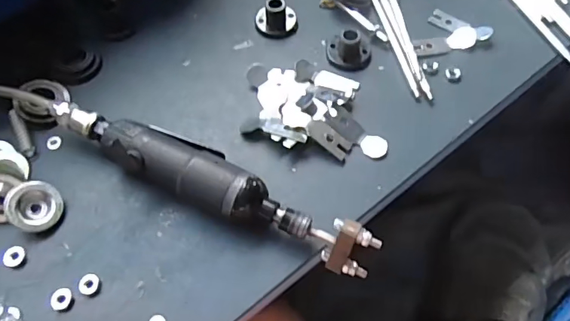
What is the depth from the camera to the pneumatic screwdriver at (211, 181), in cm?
37.2
